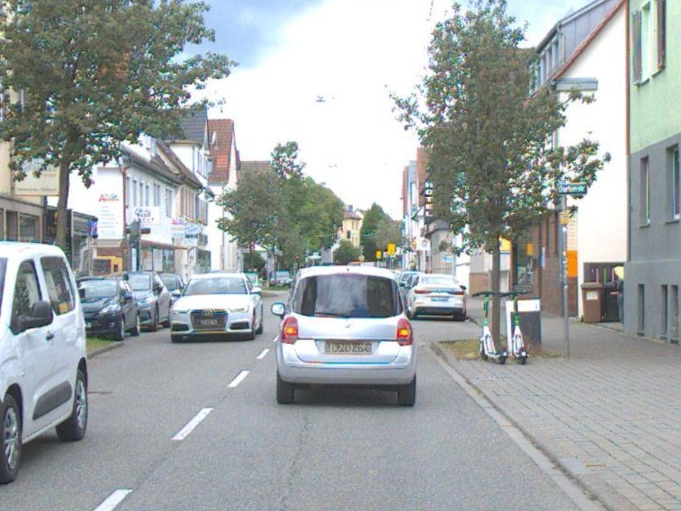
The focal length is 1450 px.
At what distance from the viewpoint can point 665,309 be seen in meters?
29.9

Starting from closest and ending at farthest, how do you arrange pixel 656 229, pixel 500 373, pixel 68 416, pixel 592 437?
pixel 68 416, pixel 592 437, pixel 500 373, pixel 656 229

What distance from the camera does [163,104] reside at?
28.3 meters

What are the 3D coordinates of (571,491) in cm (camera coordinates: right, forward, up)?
(166, 1047, -162)

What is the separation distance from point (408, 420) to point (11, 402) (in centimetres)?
567

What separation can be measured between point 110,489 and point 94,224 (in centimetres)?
4220

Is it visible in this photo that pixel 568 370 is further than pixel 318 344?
Yes

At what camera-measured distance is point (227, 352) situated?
92.3 ft

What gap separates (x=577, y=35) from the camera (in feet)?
156

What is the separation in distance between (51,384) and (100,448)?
122 centimetres

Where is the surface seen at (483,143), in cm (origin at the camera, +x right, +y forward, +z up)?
(269, 2742, 201)

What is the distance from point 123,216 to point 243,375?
38.6m

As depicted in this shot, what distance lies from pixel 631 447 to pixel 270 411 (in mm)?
4806

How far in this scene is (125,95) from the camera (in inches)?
1109

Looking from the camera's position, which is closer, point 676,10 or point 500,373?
point 500,373

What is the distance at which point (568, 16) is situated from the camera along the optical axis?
1928 inches

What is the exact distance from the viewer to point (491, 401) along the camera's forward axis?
1778 cm

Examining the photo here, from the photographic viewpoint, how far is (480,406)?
17.2m

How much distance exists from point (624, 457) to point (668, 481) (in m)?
1.58

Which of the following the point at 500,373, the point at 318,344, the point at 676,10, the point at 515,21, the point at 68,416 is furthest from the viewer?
the point at 676,10

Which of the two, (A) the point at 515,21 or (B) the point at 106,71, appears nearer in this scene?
(A) the point at 515,21

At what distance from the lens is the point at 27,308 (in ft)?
38.2

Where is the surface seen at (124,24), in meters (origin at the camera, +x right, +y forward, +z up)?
(-4.34, 29.12, 4.40)
